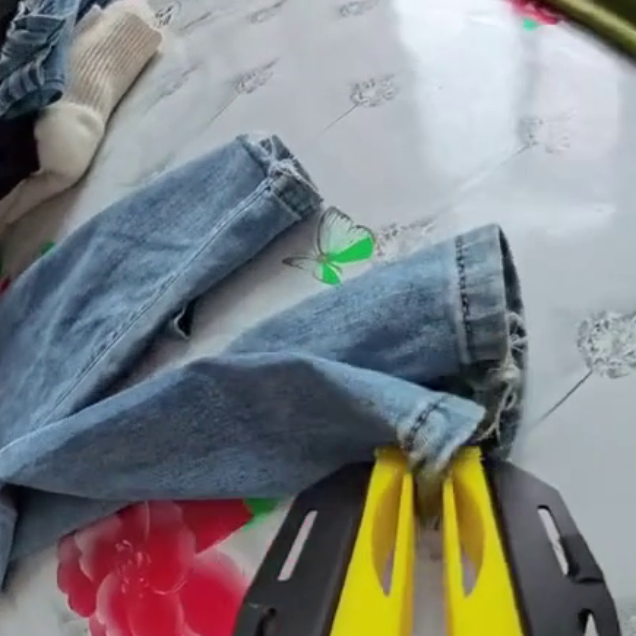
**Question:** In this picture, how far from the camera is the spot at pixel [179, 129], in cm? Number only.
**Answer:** 33.8

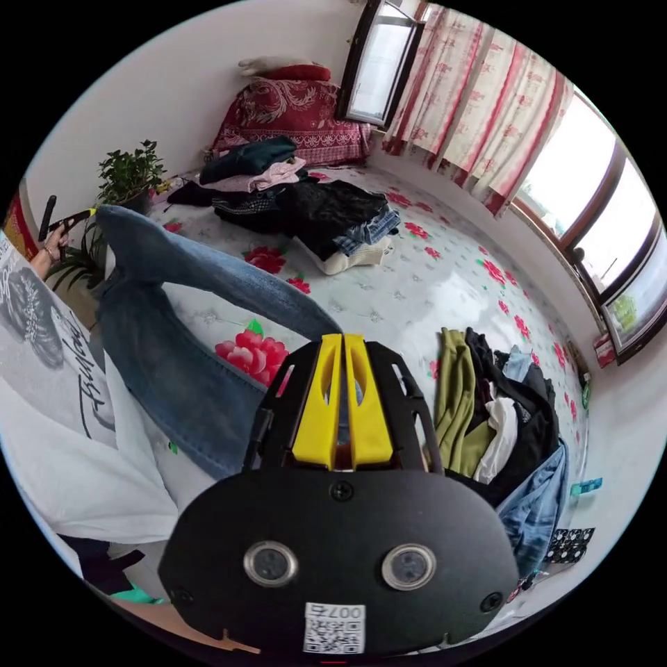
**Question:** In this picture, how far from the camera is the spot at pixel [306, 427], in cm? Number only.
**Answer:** 6.8

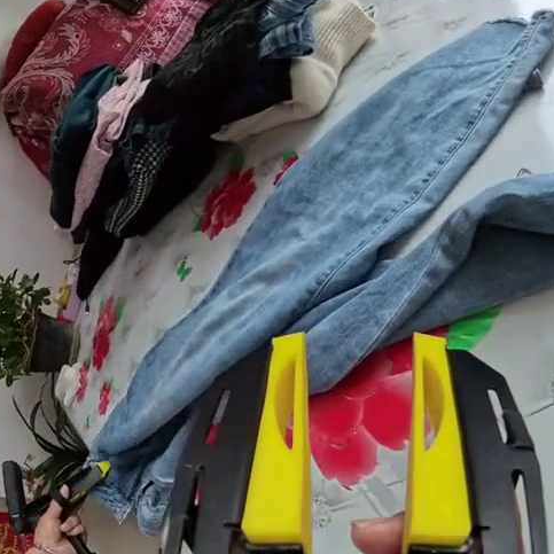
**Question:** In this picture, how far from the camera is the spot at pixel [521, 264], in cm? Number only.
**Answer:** 17.5

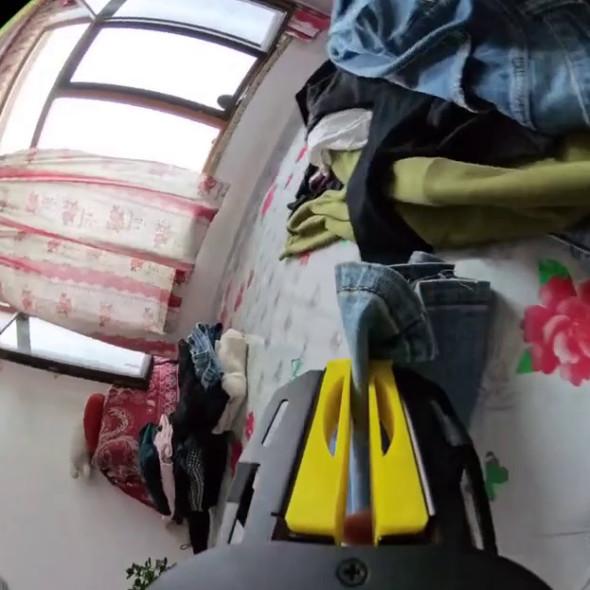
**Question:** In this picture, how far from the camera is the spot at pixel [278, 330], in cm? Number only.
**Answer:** 59.5

